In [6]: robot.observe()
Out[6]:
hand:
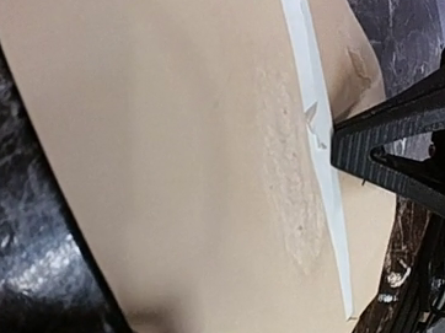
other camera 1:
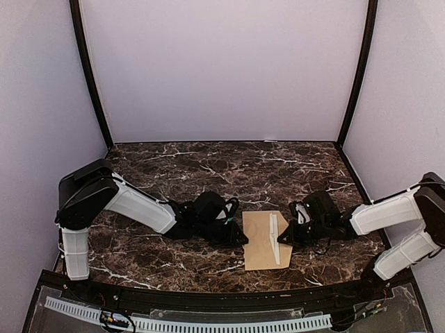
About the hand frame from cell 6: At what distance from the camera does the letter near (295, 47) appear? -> 145 millimeters.
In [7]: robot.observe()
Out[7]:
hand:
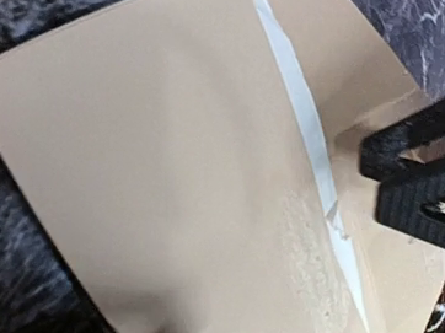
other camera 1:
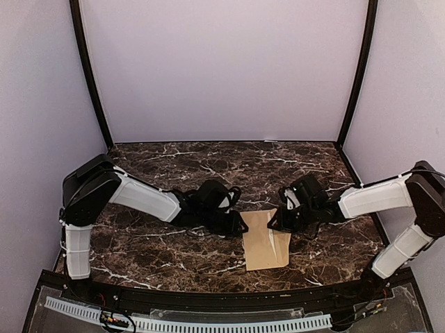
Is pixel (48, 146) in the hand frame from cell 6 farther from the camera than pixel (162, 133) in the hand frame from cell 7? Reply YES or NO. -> NO.
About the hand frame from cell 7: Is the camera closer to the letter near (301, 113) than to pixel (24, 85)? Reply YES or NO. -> NO.
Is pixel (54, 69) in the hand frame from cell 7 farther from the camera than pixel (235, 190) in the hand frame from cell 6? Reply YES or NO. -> NO.
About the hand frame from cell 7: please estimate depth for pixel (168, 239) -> 109 millimeters.
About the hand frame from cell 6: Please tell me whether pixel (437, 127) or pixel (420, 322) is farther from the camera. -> Pixel (420, 322).
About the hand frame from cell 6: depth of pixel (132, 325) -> 93 millimeters.
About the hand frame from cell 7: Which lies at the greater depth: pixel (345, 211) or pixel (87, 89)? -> Pixel (345, 211).
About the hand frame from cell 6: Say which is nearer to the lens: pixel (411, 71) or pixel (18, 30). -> Pixel (18, 30).
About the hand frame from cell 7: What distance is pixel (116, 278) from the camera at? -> 98 millimeters.
